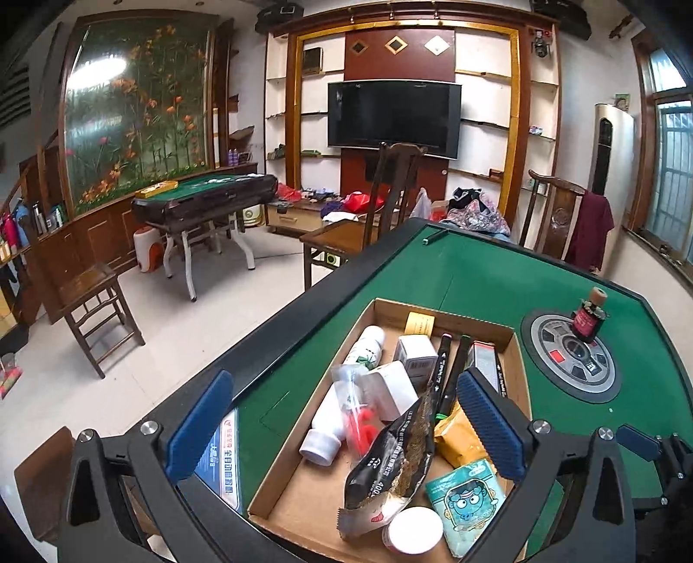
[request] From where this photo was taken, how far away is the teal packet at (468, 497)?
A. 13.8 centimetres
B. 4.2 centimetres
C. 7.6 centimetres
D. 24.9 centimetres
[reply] A
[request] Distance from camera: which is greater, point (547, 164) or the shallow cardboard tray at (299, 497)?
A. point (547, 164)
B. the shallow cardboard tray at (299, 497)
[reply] A
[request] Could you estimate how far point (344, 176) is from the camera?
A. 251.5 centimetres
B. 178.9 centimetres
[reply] A
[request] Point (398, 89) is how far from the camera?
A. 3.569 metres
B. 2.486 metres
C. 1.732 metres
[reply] C
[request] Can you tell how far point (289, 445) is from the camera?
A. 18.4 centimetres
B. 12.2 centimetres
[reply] A
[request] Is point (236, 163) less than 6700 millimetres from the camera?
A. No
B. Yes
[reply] B
